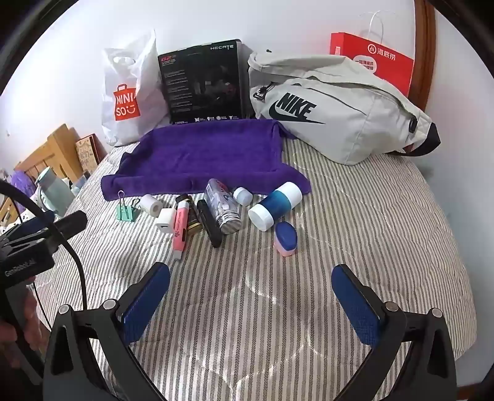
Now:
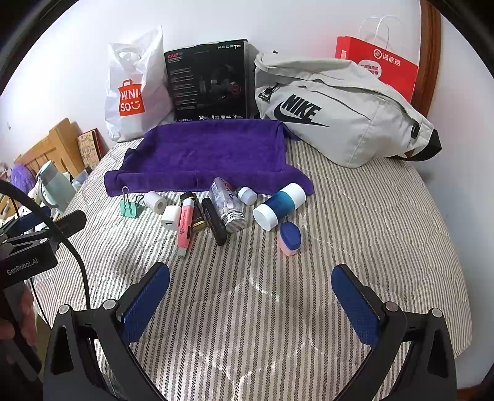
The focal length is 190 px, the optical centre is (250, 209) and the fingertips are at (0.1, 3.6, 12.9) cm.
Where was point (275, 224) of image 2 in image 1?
[271, 224]
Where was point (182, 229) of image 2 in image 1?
[177, 232]
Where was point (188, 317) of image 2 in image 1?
[183, 320]
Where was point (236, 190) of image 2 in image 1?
[232, 191]
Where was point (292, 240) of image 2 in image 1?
[288, 240]
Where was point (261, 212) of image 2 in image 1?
[256, 212]
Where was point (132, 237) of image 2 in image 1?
[129, 240]
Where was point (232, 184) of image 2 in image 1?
[227, 185]
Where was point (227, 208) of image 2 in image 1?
[222, 210]
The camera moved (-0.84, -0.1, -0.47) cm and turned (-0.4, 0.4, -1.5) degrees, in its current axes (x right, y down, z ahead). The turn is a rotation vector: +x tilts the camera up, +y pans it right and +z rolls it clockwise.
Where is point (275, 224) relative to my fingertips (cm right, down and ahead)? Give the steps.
In image 1: (271, 224)
Lens distortion: small
With the camera's turn undone = (271, 224) rotated by (0.4, -0.4, 1.5) degrees = (269, 223)
Disparity in x = 269 - 275 = -6 px, too small to triangulate
Estimated depth ≈ 24.7 cm
Right of the camera = (x - centre x) · depth / focal length = (275 - 250) · 24.7 / 190 = 3.2 cm
Down from the camera = (y - centre y) · depth / focal length = (224 - 209) · 24.7 / 190 = 1.9 cm
Offset = (right, down, depth) - fingertips = (3.2, 1.9, 24.7) - (0.1, 3.6, 12.9) = (3.1, -1.7, 11.8) cm
Would closing now pinch that exact spot? no
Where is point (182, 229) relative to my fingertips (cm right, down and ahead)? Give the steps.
In image 1: (177, 232)
Lens distortion: small
With the camera's turn undone = (177, 232) rotated by (0.4, -0.4, 1.5) degrees = (175, 229)
Disparity in x = 175 - 182 = -7 px, too small to triangulate
Estimated depth ≈ 24.8 cm
Right of the camera ≈ -9.5 cm
Down from the camera ≈ 2.7 cm
Offset = (right, down, depth) - fingertips = (-9.5, 2.7, 24.8) - (0.1, 3.6, 12.9) = (-9.6, -0.9, 11.9) cm
Would closing now pinch that exact spot? no
